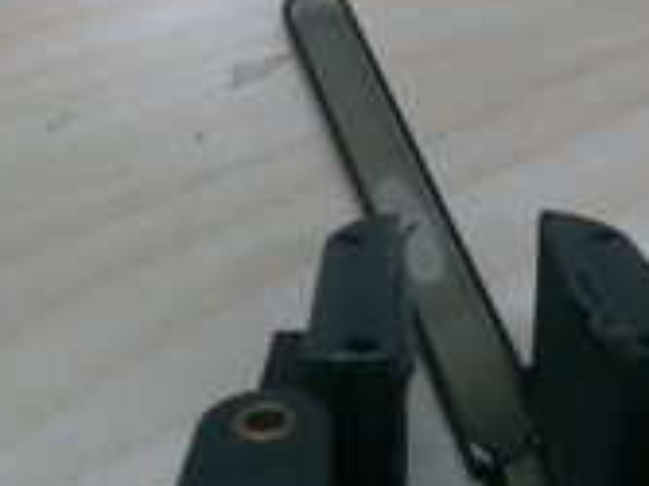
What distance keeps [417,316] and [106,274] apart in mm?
49

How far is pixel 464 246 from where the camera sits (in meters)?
0.11

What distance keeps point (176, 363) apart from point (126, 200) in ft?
0.09

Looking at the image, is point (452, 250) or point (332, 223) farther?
point (332, 223)

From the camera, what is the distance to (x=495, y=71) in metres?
0.14

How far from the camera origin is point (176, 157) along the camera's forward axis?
5.22 inches

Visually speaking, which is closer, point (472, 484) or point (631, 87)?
point (472, 484)

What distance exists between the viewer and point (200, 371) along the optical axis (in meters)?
0.12

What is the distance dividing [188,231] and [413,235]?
3.8cm

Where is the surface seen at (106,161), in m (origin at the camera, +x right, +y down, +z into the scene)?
(-0.033, -0.013, 0.133)

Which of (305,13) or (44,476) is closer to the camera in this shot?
(44,476)

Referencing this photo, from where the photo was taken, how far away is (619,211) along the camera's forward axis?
0.12 meters

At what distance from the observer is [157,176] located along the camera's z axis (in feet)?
0.43

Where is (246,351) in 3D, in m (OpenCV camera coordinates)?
(-0.010, 0.015, 0.116)

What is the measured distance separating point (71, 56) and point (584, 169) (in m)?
0.09

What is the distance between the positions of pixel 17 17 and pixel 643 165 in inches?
4.22

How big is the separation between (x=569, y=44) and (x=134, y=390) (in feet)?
0.29

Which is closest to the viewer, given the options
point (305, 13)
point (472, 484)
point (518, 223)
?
point (472, 484)

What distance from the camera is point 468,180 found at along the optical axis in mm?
127

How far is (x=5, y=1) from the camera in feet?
0.49

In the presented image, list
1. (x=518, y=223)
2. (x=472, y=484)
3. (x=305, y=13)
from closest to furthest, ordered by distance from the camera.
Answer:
(x=472, y=484) < (x=518, y=223) < (x=305, y=13)

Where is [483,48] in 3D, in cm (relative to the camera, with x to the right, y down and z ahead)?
(2.7, -3.3, 13.9)

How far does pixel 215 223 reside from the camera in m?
0.13
